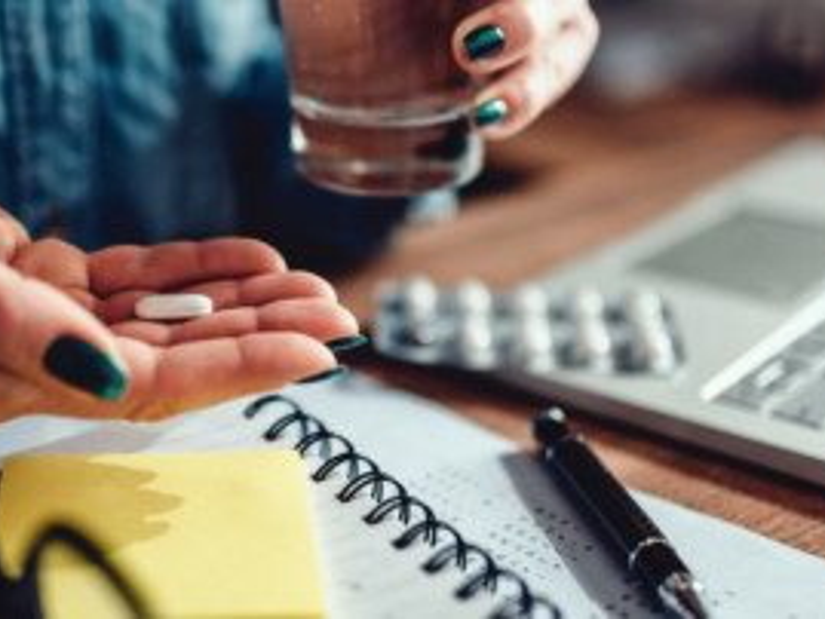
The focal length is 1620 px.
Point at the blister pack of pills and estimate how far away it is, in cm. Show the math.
Location: (525, 329)
Edges: (378, 320), (679, 338)
Size in the image = sqrt((679 - 378)^2 + (338 - 320)^2) = 302 px
Actual size: about 9.3 cm
Distance from the camera = focal length * actual size / size in the image = 1620 * 9.3 / 302 = 49.9 cm
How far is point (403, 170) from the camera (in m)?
0.456
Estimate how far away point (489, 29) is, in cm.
43.6
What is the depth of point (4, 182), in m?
0.563
